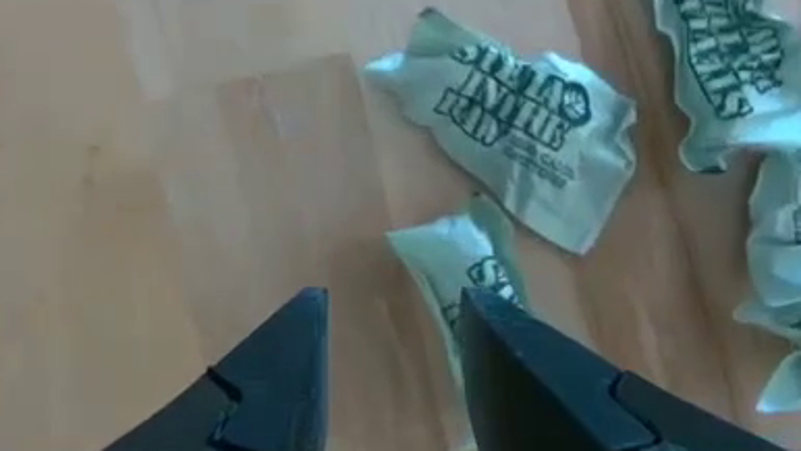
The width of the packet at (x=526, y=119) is 27 millimetres.
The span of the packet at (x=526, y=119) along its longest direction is 50 millimetres.
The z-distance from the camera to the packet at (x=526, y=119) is 125 millimetres.
